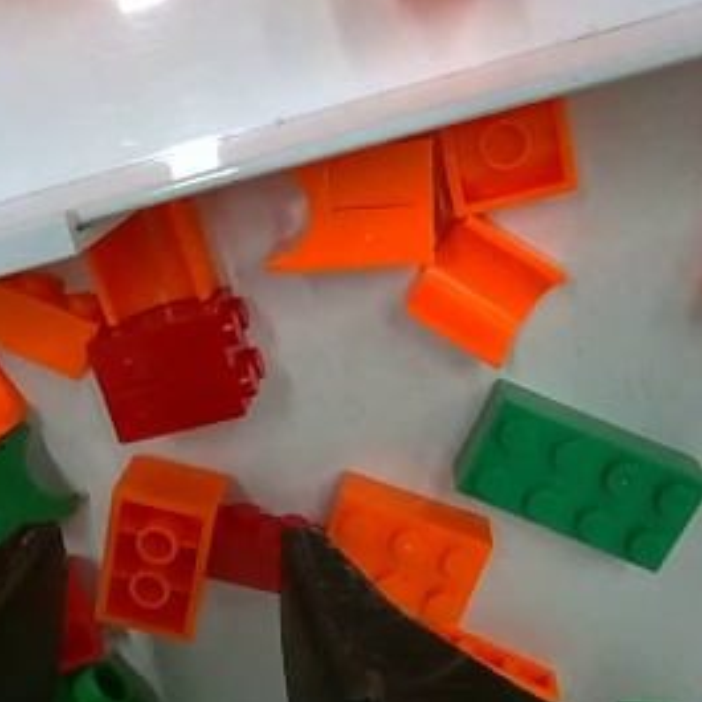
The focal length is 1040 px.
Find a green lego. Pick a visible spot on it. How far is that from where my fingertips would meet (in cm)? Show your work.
Where the fingertips would meet: pixel (162, 548), depth ≈ 14.9 cm
Green lego: pixel (547, 462), depth ≈ 14.8 cm
Ahead = object depth − fingertip depth = 14.8 − 14.9 = -0.1 cm
Right of the fingertips ≈ 5.5 cm
Down from the fingertips ≈ -1.2 cm
Distance = √(ahead² + right² + down²) = √((-0.1)² + 5.5² + (-1.2)²) = 5.6 cm
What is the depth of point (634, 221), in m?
0.14
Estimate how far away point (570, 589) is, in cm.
16.2
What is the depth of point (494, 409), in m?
0.15
